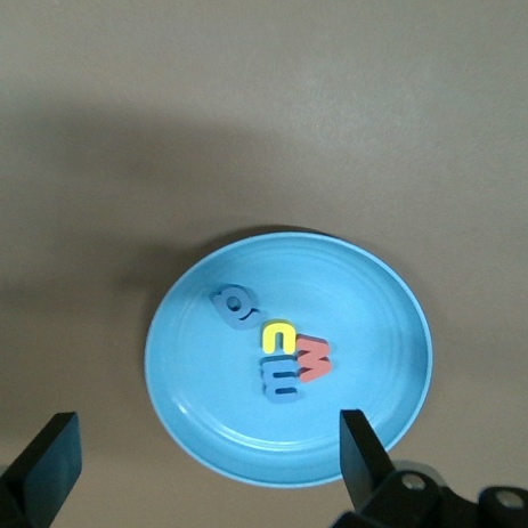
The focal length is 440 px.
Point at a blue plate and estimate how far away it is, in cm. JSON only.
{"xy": [251, 394], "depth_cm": 33.0}
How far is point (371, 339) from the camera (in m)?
0.314
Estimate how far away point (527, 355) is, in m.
0.320
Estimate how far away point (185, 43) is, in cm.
27.1
